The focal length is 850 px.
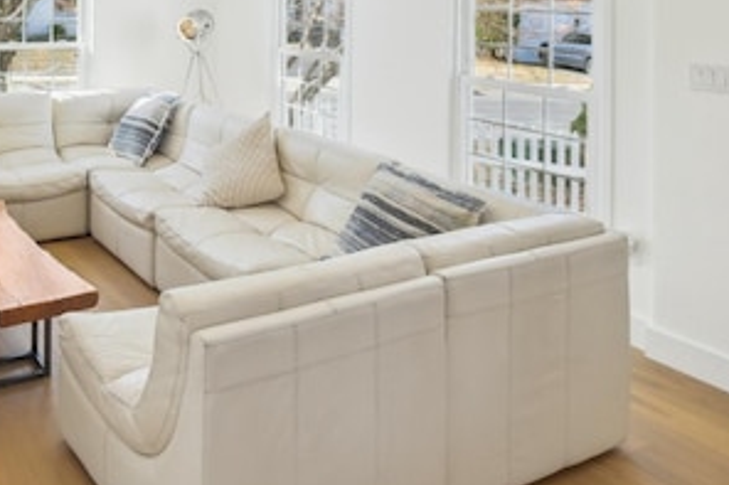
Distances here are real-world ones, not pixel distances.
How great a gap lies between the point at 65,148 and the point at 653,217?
375 cm

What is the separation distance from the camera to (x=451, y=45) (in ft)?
16.2

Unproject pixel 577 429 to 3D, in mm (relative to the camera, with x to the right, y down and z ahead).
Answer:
(662, 589, 3060)

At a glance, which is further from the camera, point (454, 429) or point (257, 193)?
point (257, 193)

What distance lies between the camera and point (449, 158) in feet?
16.6

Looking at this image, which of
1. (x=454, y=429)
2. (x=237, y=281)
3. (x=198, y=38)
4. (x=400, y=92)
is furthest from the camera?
(x=198, y=38)

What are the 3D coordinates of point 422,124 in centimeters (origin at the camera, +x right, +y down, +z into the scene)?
(33, -71, 520)

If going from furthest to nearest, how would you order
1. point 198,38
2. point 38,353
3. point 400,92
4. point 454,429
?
point 198,38, point 400,92, point 38,353, point 454,429

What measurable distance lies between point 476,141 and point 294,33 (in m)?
2.07

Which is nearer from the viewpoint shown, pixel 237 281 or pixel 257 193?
pixel 237 281

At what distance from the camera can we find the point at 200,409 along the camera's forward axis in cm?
205

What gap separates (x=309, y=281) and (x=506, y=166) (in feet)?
8.95

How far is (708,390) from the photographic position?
3852 mm

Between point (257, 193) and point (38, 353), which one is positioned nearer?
point (38, 353)

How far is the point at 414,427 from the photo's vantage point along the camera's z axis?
98.7 inches

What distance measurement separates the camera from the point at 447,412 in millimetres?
2618

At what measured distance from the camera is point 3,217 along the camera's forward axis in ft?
13.5

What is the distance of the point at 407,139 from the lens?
17.5 feet

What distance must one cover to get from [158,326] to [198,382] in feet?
0.67

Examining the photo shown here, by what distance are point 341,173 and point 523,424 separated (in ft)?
5.72

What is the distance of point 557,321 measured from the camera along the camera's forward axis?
2.89 m

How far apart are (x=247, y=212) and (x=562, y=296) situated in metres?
2.00

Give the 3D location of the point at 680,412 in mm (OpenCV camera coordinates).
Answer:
(1156, 616, 3628)
